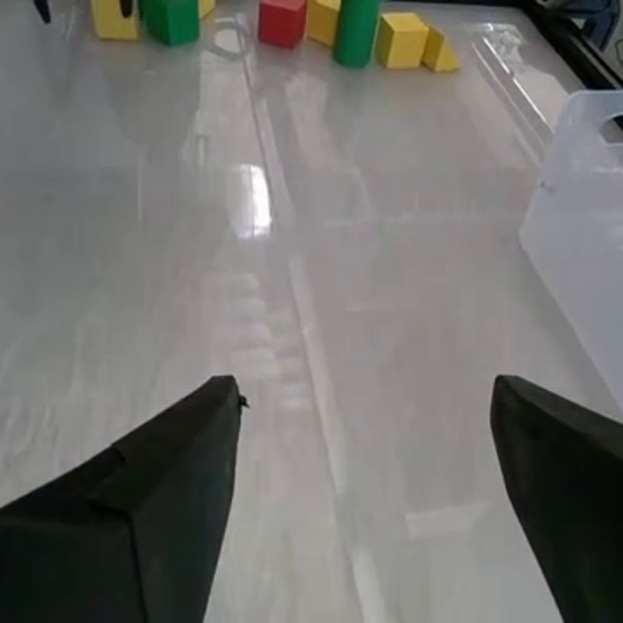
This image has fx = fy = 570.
**Hey, the place where the yellow cube at x=118, y=32 is: how would the yellow block at x=402, y=28 have to move to get there, in the camera's left/right, up/down and forward/back? Use centimeters. Count left and down and forward as positive.**
[22.1, 0.3, -0.1]

**What horizontal direction, left or right, takes the green cylinder at x=355, y=32 to the yellow cube at x=118, y=32 in this picture?**
left

